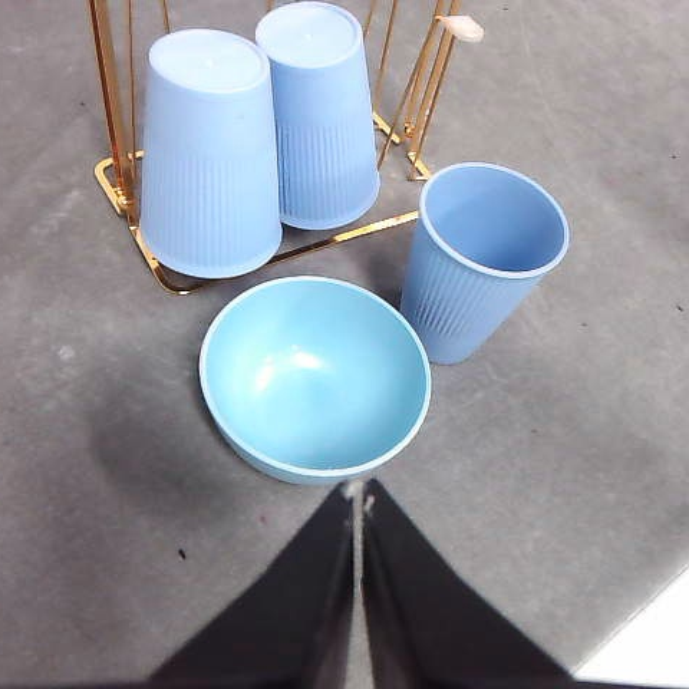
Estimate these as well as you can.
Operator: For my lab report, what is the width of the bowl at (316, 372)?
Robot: roughly 118 millimetres
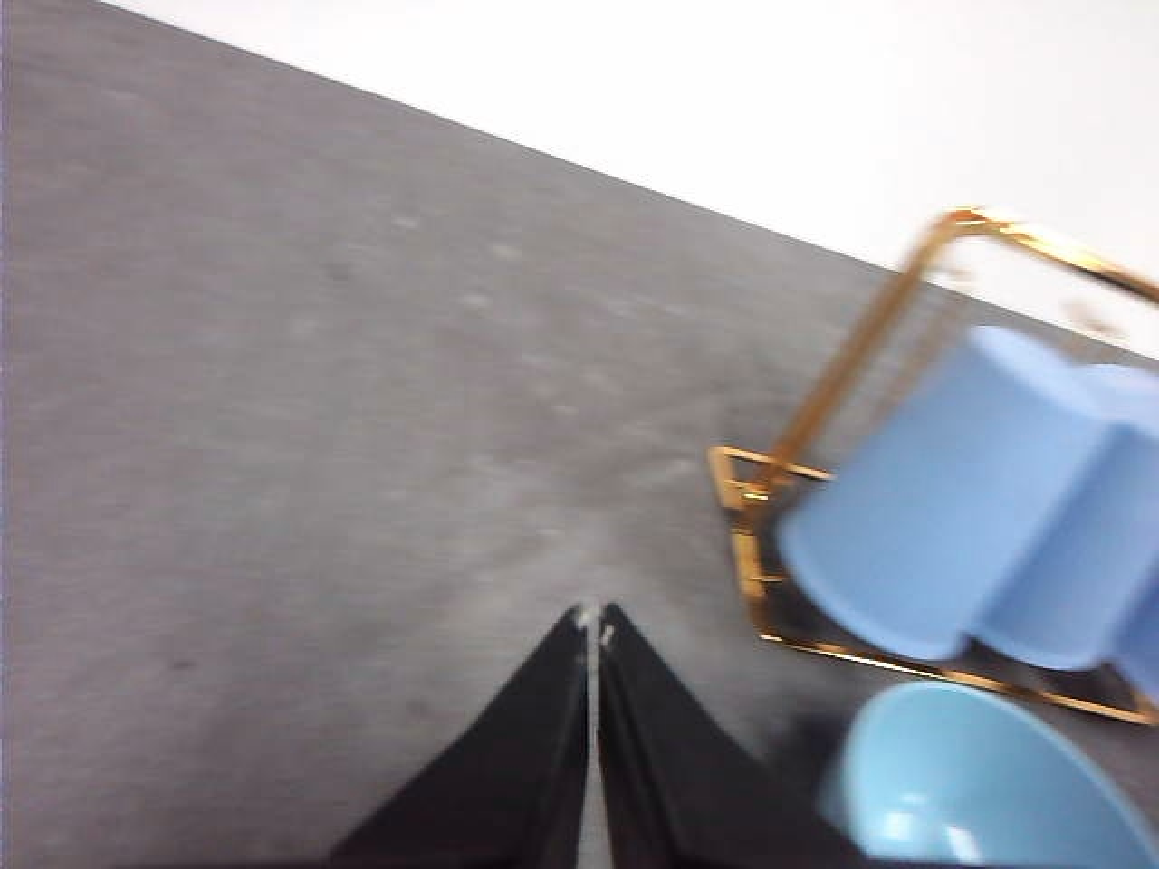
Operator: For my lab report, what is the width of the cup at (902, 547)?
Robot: roughly 68 millimetres
